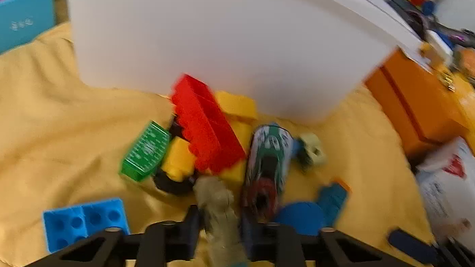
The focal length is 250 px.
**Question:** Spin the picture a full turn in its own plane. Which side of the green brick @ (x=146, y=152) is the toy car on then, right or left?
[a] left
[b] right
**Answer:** b

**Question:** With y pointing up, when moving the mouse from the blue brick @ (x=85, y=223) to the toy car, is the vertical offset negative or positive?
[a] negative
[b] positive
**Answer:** b

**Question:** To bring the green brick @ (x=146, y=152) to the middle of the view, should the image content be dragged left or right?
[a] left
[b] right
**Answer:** b

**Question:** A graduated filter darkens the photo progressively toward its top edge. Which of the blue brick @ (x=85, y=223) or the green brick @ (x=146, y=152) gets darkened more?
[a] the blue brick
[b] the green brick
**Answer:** b

